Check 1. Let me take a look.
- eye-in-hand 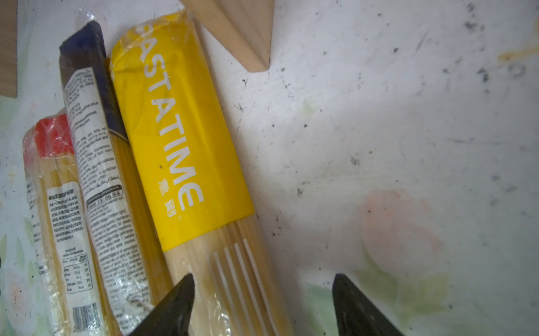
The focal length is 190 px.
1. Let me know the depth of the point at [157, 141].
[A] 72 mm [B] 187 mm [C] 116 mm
C
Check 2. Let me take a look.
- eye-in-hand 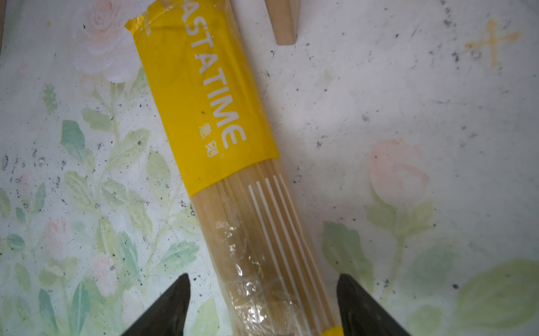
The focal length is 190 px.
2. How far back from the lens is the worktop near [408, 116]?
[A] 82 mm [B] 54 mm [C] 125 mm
C
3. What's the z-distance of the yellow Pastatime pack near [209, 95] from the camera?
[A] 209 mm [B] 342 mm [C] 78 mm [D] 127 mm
D
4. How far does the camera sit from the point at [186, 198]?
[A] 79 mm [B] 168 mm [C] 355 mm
B
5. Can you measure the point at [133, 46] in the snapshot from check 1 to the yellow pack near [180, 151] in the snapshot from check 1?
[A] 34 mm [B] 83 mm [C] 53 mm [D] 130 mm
B
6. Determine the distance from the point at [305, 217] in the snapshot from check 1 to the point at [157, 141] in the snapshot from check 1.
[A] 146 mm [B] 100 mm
B
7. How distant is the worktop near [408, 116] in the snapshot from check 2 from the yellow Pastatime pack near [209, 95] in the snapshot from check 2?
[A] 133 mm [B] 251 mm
A
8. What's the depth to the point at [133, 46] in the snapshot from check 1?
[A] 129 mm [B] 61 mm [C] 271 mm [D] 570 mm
A
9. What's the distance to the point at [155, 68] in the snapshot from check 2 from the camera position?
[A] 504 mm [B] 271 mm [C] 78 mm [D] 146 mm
D
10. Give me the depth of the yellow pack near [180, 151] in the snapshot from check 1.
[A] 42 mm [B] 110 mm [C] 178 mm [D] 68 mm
B
